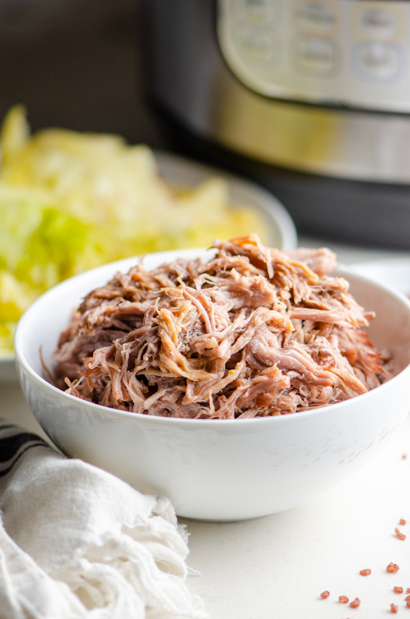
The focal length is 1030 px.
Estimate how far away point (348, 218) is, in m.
0.629
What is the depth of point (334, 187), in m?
0.619
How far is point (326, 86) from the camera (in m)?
0.587
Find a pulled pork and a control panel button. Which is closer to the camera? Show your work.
Pulled pork: pixel (222, 337), depth ≈ 40.0 cm
Control panel button: pixel (378, 61), depth ≈ 56.8 cm
Comparison: 40.0 < 56.8
Closer to the camera: pulled pork
